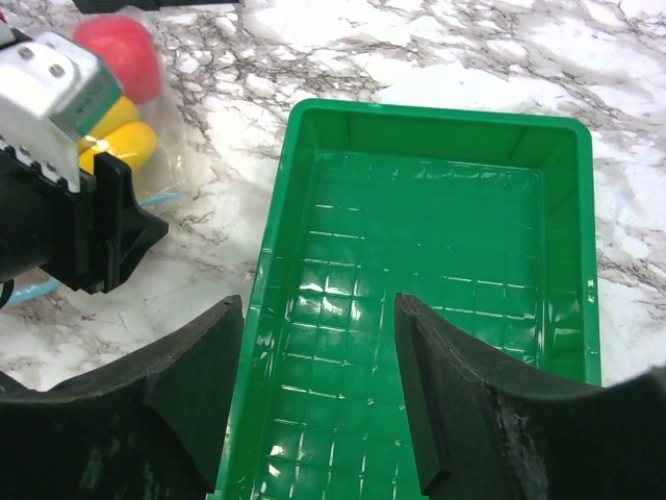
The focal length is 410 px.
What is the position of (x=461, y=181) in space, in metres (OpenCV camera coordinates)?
(0.118, -0.067, 0.382)

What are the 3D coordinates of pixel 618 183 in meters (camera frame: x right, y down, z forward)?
(0.261, -0.064, 0.373)

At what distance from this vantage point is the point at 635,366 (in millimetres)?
323

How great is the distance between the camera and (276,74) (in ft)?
1.46

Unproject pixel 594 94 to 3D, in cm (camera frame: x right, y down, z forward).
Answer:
(26.0, -15.9, 40.5)

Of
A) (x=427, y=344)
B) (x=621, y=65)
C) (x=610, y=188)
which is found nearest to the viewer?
(x=427, y=344)

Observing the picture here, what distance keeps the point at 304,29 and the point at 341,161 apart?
7.18 inches

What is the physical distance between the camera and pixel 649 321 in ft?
1.09

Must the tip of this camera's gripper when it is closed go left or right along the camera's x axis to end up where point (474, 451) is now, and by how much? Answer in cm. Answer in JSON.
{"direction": "right", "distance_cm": 2.9}

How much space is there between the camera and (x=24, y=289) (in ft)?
1.21

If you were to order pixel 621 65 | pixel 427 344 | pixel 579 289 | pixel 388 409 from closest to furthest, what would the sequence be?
1. pixel 427 344
2. pixel 579 289
3. pixel 388 409
4. pixel 621 65

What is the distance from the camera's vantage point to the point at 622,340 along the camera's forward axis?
1.083ft

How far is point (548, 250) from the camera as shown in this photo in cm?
34.7

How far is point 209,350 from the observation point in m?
0.11

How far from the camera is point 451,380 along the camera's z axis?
8.0 centimetres

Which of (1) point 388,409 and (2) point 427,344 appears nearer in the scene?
(2) point 427,344

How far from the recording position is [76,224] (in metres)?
0.24

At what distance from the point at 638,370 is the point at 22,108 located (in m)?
0.44

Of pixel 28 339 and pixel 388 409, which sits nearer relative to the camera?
pixel 388 409

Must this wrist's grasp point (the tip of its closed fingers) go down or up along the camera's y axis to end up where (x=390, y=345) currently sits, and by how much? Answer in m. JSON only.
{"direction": "down", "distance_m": 0.058}

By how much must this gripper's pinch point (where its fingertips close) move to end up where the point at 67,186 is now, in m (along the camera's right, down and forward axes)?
(-0.144, -0.056, 0.075)

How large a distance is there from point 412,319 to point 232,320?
0.190 ft

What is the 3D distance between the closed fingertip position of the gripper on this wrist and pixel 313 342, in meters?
0.20

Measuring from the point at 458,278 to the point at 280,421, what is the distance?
19.1 cm

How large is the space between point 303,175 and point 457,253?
15.4cm

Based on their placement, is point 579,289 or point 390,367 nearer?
point 579,289

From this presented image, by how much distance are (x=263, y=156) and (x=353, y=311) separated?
0.600ft
